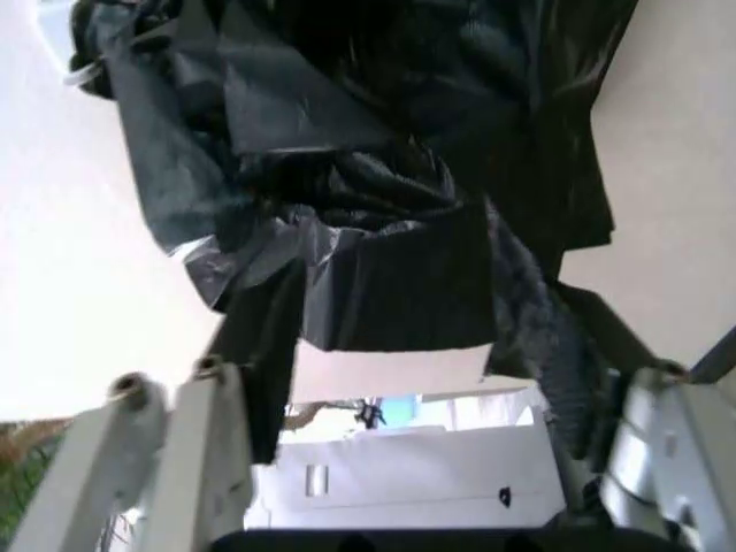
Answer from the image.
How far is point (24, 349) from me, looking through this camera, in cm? 56.6 centimetres
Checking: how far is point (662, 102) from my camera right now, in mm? 331 millimetres
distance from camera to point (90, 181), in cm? 36.9 centimetres
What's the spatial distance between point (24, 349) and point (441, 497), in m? 1.031 metres
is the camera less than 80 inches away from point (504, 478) yes
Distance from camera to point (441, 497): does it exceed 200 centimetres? no
